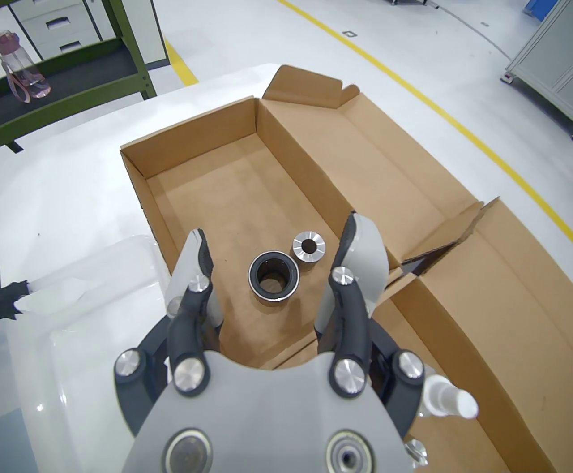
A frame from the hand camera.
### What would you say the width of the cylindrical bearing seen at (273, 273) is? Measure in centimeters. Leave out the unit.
5.1

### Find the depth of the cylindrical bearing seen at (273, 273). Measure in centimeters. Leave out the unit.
25.2

